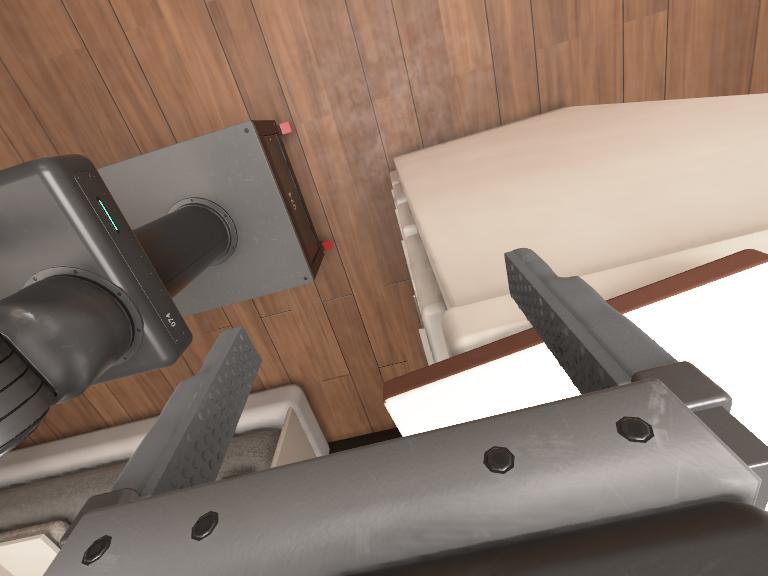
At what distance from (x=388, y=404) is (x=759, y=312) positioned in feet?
0.578

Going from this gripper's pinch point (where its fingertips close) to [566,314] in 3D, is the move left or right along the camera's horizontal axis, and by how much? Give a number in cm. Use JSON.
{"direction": "right", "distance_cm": 5.4}

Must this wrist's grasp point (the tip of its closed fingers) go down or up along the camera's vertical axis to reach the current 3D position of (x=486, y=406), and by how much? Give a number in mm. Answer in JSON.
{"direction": "down", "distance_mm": 51}

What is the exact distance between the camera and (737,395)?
0.615 ft

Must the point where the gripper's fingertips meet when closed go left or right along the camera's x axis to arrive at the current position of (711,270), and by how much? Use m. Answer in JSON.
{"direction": "right", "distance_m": 0.153}

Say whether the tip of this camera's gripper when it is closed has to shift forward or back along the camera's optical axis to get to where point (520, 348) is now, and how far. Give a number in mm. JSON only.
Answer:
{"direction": "forward", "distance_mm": 23}

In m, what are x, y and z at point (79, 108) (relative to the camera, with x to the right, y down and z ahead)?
(-0.964, -0.568, 1.166)

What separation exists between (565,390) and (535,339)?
1.27 inches

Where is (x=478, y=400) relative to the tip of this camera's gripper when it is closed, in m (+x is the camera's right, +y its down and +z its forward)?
(0.051, 0.048, 0.032)

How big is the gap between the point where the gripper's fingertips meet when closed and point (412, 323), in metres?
1.370

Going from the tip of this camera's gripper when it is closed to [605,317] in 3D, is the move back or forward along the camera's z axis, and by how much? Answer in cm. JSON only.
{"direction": "back", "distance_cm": 5.8}

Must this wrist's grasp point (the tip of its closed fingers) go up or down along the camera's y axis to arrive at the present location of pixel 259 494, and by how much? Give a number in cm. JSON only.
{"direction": "down", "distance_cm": 2.7}

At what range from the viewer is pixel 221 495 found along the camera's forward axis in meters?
0.067

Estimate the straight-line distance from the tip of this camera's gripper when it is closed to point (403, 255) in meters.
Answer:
1.244

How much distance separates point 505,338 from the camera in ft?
0.618

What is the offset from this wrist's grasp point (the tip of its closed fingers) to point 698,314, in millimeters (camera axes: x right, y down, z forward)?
(146, 3, 13)

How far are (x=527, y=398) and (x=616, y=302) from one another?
63mm

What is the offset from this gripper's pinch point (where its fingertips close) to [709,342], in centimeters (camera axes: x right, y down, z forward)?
(15.7, 1.7, 2.0)

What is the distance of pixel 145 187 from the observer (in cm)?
98.0

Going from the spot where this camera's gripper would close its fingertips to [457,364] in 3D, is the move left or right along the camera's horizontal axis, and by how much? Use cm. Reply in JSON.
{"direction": "right", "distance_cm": 4.1}
